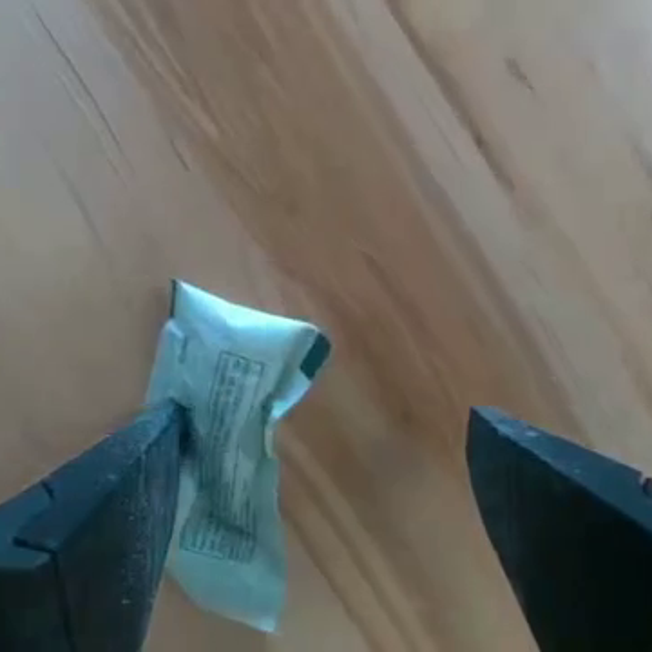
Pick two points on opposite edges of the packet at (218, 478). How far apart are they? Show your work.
Actual span: about 5.9 cm
Edges: (196, 601), (249, 308)
Span in pixels = sqrt((249 - 196)^2 + (601 - 308)^2) = 298 px
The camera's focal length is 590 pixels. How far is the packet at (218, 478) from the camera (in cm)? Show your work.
Depth = focal length * actual span / span in pixels = 590 * 5.9 / 298 = 11.7 cm
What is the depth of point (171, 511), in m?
0.10
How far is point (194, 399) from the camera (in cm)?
10.9
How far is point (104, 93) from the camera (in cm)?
10.5
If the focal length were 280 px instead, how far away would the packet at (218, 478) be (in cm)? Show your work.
Depth = focal length * actual span / span in pixels = 280 * 5.9 / 298 = 5.5 cm
